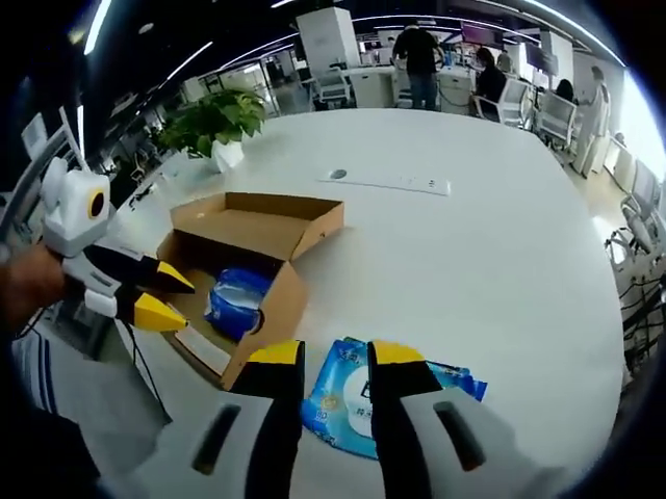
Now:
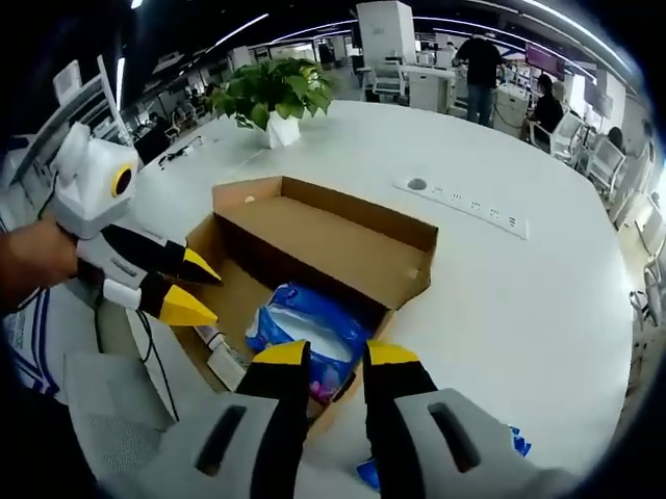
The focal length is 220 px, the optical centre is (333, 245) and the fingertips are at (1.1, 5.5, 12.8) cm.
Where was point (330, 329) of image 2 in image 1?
[256, 291]
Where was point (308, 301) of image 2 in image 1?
[239, 275]
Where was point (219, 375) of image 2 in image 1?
[191, 350]
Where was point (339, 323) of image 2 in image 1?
[260, 285]
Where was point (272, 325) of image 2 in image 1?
[219, 300]
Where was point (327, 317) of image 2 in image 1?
[253, 283]
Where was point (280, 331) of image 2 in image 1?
[224, 302]
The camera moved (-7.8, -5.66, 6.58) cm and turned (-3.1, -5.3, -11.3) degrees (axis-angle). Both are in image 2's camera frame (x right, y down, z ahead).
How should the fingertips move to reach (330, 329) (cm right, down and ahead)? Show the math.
In image 1: (256, 291)
Lens distortion: small
Without the rotation = (256, 291) rotated by (3.1, 5.3, 11.3) degrees = (273, 264)
Disparity in y = 264 - 329 = -65 px
Pixels from centre = 264 - 245 = 19 px
Depth = (focal length * move down - pixels from centre * move ahead) / disparity = (220 * (-5.66) - 19 * 6.58) / (-65) = (-1245.2 - 125.02) / (-65) = -1370.22 / (-65) = 21.1 cm
Right of the camera ≈ -0.3 cm
Down from the camera ≈ 8.5 cm
From the fingertips = (right, down, depth) - fingertips = (-0.3, 8.5, 21.1) - (1.1, 5.5, 12.8) = (-1.4, 3.0, 8.3) cm
Would the fingertips close on that exact spot? no
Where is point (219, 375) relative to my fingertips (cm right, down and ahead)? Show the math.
In image 1: (191, 350)
Lens distortion: too large to triangulate
Estimated depth ≈ 16.7 cm
Right of the camera ≈ -11.3 cm
Down from the camera ≈ 12.9 cm
From the fingertips = (right, down, depth) - fingertips = (-11.3, 12.9, 16.7) - (1.1, 5.5, 12.8) = (-12.4, 7.4, 3.9) cm
Would the fingertips close on that exact spot? no
